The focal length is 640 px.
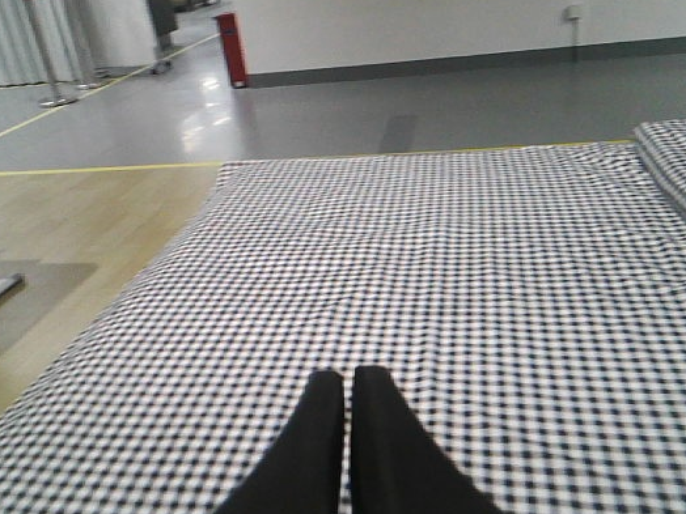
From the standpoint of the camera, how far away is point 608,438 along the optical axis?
70.3 centimetres

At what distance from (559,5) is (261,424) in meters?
4.372

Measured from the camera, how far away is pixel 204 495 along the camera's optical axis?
0.704 metres

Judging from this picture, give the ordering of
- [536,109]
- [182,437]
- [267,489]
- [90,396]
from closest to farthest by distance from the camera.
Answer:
1. [267,489]
2. [182,437]
3. [90,396]
4. [536,109]

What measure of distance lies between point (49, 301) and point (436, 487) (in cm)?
243.3

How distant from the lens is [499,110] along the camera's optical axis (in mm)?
3719

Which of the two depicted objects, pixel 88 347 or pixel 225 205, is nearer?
pixel 88 347

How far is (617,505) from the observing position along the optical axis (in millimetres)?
627

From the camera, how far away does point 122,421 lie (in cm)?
83.2

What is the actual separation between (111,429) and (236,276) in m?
0.393

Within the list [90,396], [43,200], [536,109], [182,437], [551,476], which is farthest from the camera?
[536,109]

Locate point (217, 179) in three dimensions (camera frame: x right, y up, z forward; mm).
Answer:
(-317, 196, 1651)

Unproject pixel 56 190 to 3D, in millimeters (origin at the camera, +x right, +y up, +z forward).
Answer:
(-1483, 346, 3401)

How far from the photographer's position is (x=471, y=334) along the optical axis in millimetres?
906

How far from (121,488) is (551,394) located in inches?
19.82

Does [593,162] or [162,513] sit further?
[593,162]

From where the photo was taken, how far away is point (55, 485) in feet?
2.449

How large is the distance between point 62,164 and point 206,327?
3.265 meters

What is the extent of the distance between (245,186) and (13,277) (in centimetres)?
131.8

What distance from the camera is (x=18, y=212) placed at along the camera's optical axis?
3.173 meters

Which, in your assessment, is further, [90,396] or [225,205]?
[225,205]

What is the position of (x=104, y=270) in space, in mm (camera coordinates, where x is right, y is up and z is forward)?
(-892, -50, 2446)

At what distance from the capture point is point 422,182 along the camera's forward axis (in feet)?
4.794
